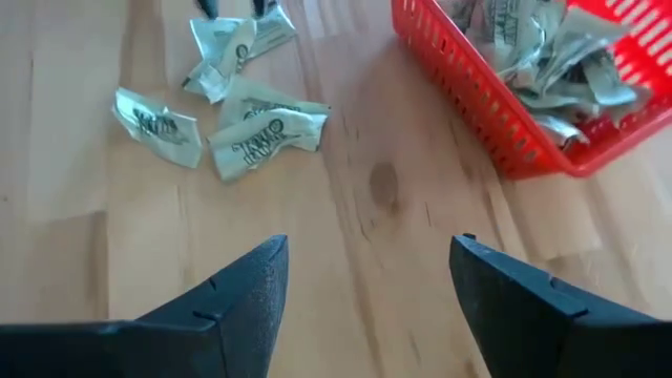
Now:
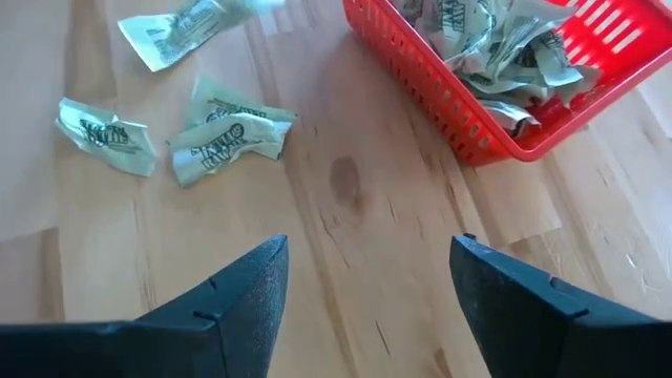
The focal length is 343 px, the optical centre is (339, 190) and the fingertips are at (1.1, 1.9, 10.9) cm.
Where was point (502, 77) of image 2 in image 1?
[550, 91]
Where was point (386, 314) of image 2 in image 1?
[419, 320]
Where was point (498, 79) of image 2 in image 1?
[545, 93]
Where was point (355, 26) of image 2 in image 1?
[401, 34]
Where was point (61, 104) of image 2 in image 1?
[117, 93]
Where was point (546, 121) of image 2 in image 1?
[595, 139]
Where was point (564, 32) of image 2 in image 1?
[616, 49]
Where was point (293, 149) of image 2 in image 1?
[331, 146]
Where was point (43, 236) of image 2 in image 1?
[93, 220]
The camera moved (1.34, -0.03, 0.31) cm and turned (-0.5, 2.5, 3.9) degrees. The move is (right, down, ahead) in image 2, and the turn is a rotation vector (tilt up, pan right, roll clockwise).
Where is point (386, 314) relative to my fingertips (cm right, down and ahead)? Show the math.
Same point in image 1: (419, 320)
Lens distortion: small
With the camera's turn undone = (419, 320) rotated by (0.5, -2.5, -3.9) degrees = (412, 310)
Shift in x = 412 − 386 = 26 px
Pixels from centre = 412 − 339 = 73 px
Depth = (focal length × move right − pixels from centre × move ahead) ÷ shift = (343 × 1.34 − 73 × 0.31) ÷ 26 = (459.62 − 22.63) ÷ 26 = 436.99 ÷ 26 = 16.8 cm
Right of the camera = (x − centre x) × depth ÷ focal length = (386 − 339) × 16.8 ÷ 343 = 2.3 cm
Down from the camera = (y − centre y) × depth ÷ focal length = (314 − 190) × 16.8 ÷ 343 = 6.1 cm
From the fingertips = (right, down, depth) − fingertips = (2.3, 6.1, 16.8) − (1.1, 1.9, 10.9) = (1.2, 4.2, 5.9) cm
If I closed now, would that point be between the fingertips? no
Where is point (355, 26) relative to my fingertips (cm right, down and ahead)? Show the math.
Same point in image 1: (401, 34)
Lens distortion: small
With the camera's turn undone = (401, 34) rotated by (0.5, -2.5, -3.9) degrees = (375, 28)
Shift in x = 375 − 355 = 20 px
Pixels from centre = 375 − 339 = 36 px
Depth = (focal length × move right − pixels from centre × move ahead) ÷ shift = (343 × 1.34 − 36 × 0.31) ÷ 20 = (459.62 − 11.16) ÷ 20 = 448.46 ÷ 20 = 22.4 cm
Right of the camera = (x − centre x) × depth ÷ focal length = (355 − 339) × 22.4 ÷ 343 = 1.0 cm
Down from the camera = (y − centre y) × depth ÷ focal length = (26 − 190) × 22.4 ÷ 343 = -10.7 cm
From the fingertips = (right, down, depth) − fingertips = (1.0, -10.7, 22.4) − (1.1, 1.9, 10.9) = (-0.1, -12.6, 11.5) cm
If I closed now, would that point be between the fingertips? no
